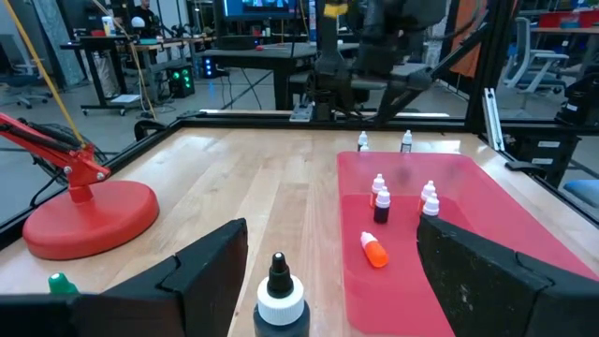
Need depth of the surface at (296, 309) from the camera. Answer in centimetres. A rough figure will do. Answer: Close to 18 centimetres.
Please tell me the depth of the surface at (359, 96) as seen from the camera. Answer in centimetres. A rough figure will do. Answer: 103 centimetres, roughly.
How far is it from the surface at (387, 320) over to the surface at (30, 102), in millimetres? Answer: Around 5610 millimetres.
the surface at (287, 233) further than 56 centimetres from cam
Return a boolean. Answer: False
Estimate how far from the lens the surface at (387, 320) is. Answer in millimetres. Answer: It's about 272 millimetres away.
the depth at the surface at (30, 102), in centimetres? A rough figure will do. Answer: 419 centimetres or so.
